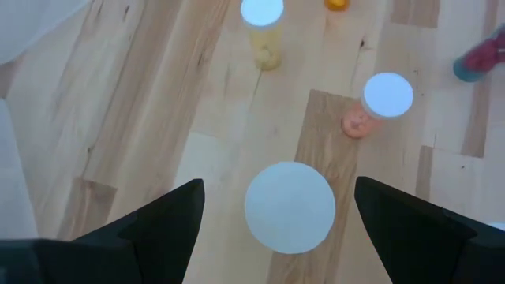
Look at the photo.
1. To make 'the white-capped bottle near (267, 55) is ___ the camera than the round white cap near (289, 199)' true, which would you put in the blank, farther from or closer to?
Farther from
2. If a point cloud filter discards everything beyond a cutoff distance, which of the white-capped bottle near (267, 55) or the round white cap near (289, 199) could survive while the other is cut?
The round white cap
